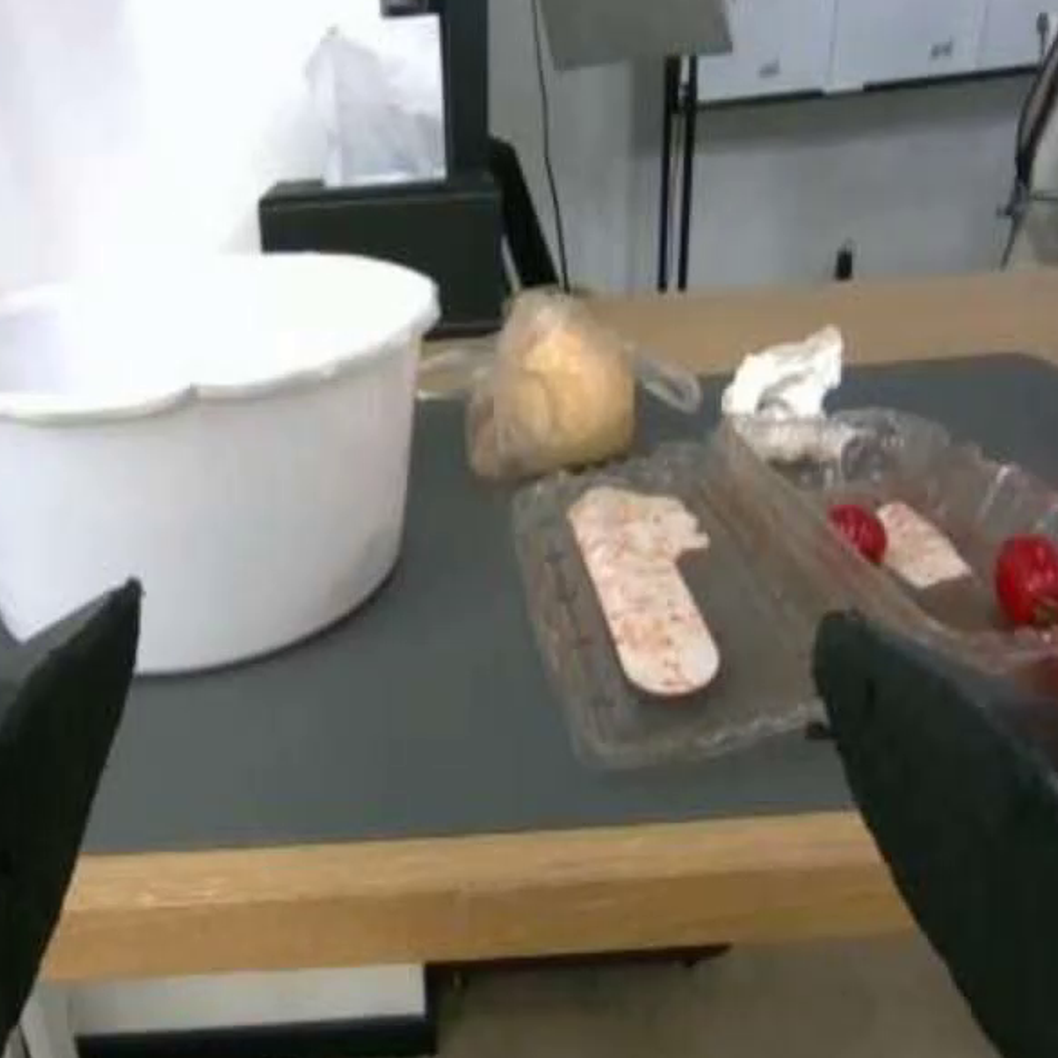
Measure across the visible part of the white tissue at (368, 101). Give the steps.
Physical span ~ 10.5 cm
Endpoints: (317, 105), (442, 96)
Span in the image = sqrt((442 - 317)**2 + (105 - 96)**2) = 125 px
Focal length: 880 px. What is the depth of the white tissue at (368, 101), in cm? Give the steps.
Depth = focal length * physical span / span in the image = 880 * 10.5 / 125 = 73.9 cm
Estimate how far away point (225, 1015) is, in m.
1.206
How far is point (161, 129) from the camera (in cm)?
82.3
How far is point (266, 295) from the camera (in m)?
0.480
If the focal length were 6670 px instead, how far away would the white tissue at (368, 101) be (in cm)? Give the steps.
Depth = focal length * physical span / span in the image = 6670 * 10.5 / 125 = 560.3 cm
